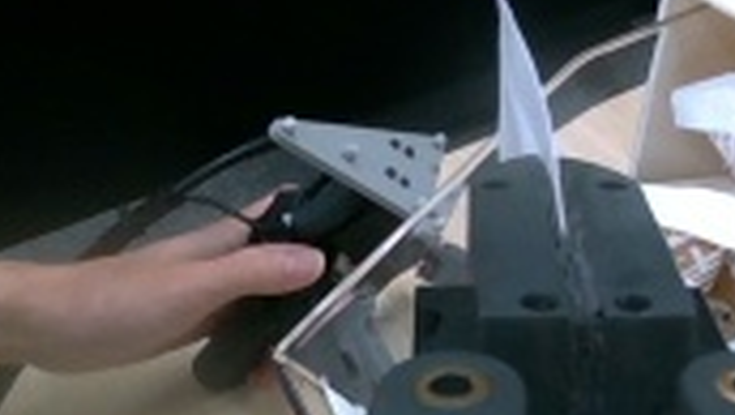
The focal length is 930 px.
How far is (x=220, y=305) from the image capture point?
15.81 inches

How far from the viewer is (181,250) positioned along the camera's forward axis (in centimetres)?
41.5

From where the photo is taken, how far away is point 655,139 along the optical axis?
0.21 metres

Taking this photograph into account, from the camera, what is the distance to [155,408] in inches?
18.90

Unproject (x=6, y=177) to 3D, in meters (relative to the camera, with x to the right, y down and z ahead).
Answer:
(-0.201, -0.018, 0.546)

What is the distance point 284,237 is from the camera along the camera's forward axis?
399mm

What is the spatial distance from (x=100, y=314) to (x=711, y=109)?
281 mm

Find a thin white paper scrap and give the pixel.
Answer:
[514, 87]

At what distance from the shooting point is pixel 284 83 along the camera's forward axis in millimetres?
612

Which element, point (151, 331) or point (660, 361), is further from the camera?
point (151, 331)

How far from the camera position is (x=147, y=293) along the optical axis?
396mm

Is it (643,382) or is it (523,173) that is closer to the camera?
(643,382)

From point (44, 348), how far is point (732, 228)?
31.5 centimetres

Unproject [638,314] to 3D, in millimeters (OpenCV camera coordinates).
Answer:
(24, 9, 79)

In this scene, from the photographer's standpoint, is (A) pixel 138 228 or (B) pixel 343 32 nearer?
(A) pixel 138 228

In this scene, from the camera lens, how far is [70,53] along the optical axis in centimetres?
53.2

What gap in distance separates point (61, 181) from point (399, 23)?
243 millimetres

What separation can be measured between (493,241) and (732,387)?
1.20 inches
